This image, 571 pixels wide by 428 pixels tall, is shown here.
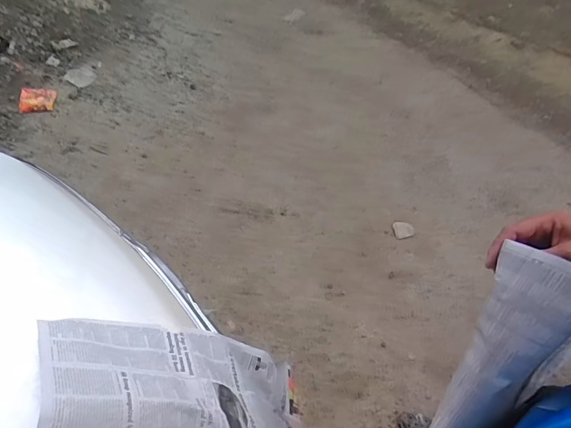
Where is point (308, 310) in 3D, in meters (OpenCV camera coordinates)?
(0.080, 0.356, 1.451)

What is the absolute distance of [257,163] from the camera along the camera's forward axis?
72.08 inches

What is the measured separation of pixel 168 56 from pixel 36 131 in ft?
2.687

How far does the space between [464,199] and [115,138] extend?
163.0 centimetres

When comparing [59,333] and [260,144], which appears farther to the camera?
[260,144]

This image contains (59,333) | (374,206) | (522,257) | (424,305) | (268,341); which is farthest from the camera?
(374,206)

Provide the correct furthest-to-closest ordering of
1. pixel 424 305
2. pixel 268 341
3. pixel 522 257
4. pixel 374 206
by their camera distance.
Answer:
pixel 374 206 → pixel 424 305 → pixel 268 341 → pixel 522 257

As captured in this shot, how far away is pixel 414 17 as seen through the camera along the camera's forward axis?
8.279 ft

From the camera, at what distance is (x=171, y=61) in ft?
6.920

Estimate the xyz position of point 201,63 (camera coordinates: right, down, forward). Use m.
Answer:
(-0.459, -0.811, 2.117)

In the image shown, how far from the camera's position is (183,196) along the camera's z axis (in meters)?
1.624

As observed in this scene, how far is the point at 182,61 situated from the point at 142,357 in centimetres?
192.2

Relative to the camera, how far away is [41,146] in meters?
1.645

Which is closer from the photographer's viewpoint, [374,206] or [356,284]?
[356,284]

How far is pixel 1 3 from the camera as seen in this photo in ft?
6.578

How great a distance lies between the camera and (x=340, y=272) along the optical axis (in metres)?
1.579

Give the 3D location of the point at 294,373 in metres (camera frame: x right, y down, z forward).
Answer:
(0.028, 0.535, 1.304)

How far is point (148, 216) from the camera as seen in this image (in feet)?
4.983

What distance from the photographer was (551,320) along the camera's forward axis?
1.352 feet

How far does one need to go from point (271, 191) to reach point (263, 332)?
2.146 feet

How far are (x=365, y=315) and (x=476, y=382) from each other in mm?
1072

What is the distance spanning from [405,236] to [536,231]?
127.9 centimetres
